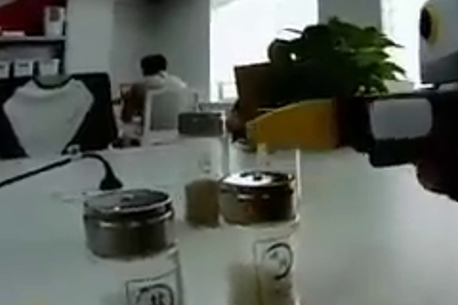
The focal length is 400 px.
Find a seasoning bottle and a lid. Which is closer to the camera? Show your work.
Seasoning bottle: pixel (130, 222), depth ≈ 16.1 cm
Lid: pixel (258, 197), depth ≈ 21.2 cm
Depths: 16.1 < 21.2
Closer to the camera: seasoning bottle
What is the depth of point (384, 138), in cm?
20.5
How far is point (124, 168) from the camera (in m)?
0.795
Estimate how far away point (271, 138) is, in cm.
21.7
